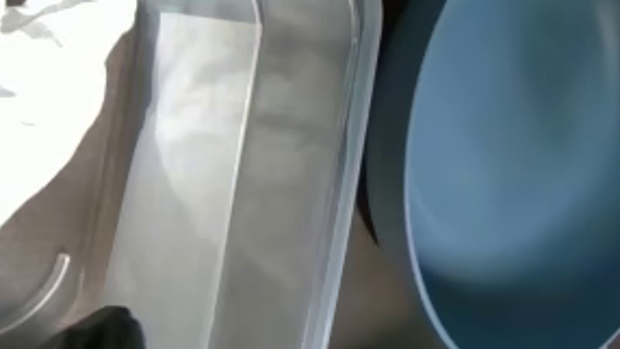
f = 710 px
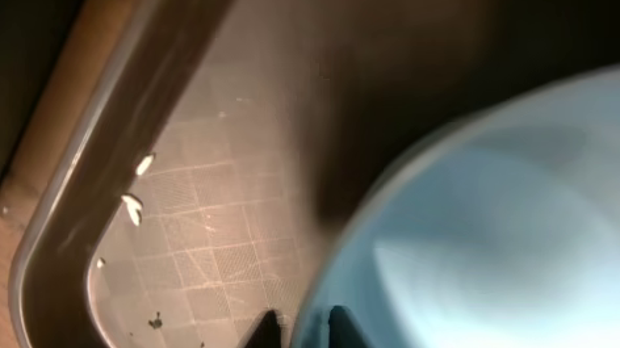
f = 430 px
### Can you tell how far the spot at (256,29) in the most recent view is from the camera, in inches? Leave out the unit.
4.3

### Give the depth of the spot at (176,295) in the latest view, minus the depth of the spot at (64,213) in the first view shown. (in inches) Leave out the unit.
-3.3

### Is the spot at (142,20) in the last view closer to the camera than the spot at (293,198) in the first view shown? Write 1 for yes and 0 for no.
1

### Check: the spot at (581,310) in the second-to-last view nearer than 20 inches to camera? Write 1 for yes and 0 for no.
1

